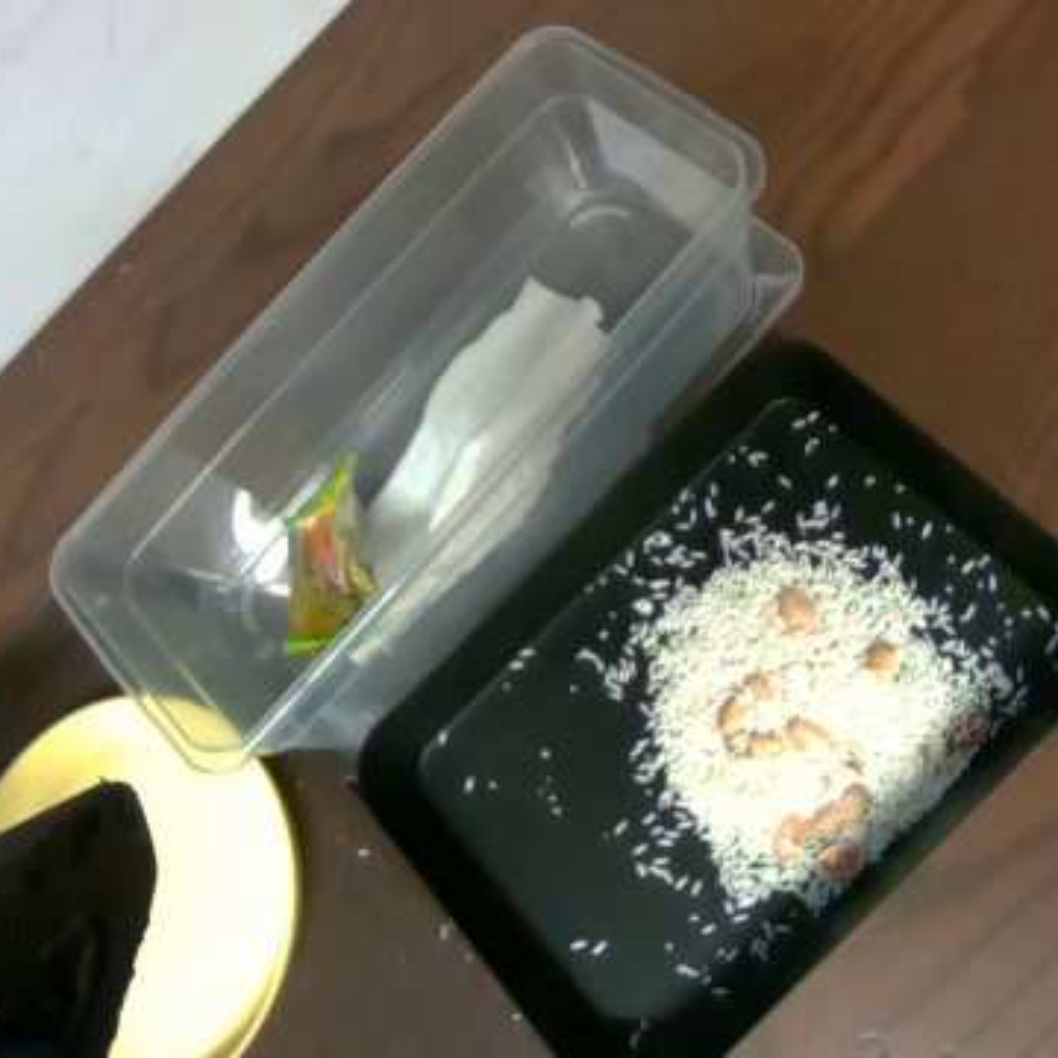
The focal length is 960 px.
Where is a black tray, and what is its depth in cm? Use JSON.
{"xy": [509, 730], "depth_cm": 42.8}
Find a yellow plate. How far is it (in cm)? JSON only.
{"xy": [221, 924], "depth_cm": 43.6}
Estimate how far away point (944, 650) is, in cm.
39.0
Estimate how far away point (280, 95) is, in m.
0.570
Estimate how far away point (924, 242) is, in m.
0.445
